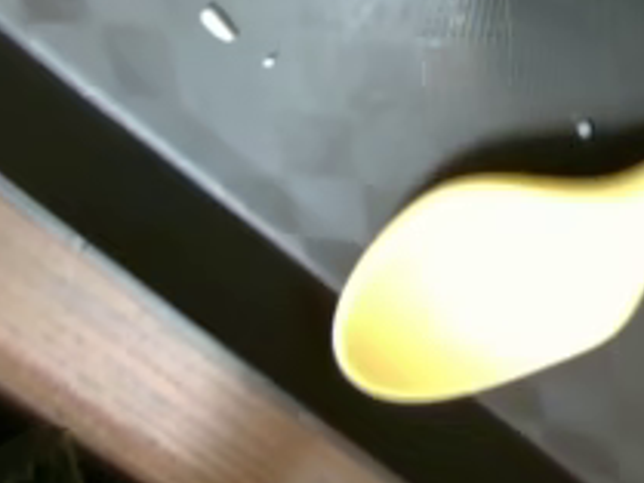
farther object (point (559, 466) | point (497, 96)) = point (559, 466)
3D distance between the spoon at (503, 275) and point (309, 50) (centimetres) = 4
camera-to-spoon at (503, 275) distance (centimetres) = 14
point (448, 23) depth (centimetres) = 13
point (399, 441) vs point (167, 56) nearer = point (167, 56)
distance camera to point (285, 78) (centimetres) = 15
